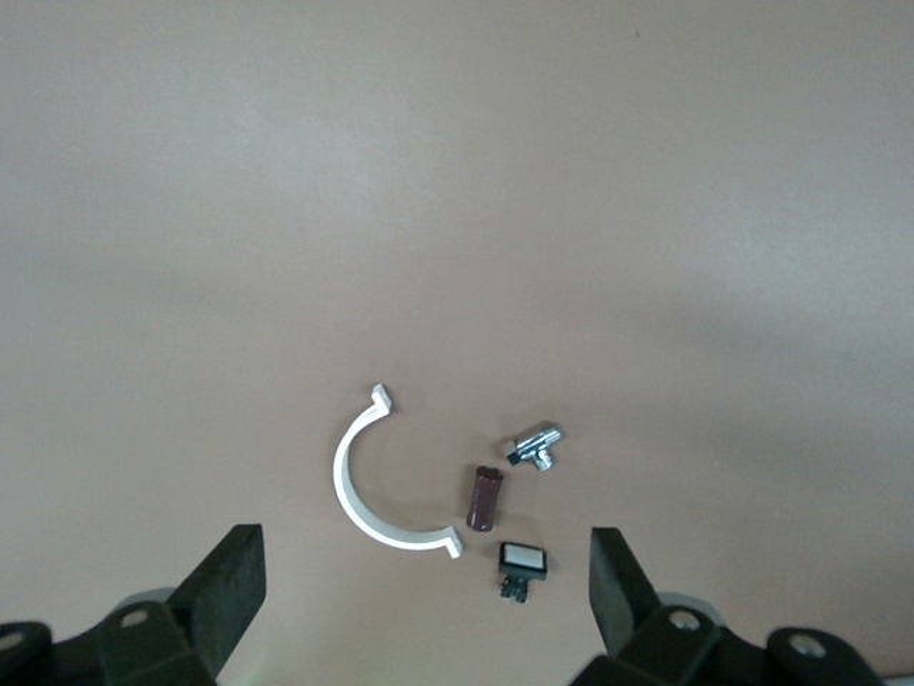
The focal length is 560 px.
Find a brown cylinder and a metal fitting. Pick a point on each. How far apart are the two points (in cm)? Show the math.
Brown cylinder: at (487, 485), depth: about 55.7 cm
Metal fitting: at (529, 446), depth: about 55.2 cm
Difference across the image: about 5.7 cm
Depth difference = 55.7 - 55.2 = 0.5 cm
Total distance = sqrt(difference across the image^2 + depth difference^2) = sqrt(5.7^2 + 0.5^2) = 5.7 cm
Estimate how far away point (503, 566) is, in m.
0.57
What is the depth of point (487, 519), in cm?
56.6
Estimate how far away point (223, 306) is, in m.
0.56
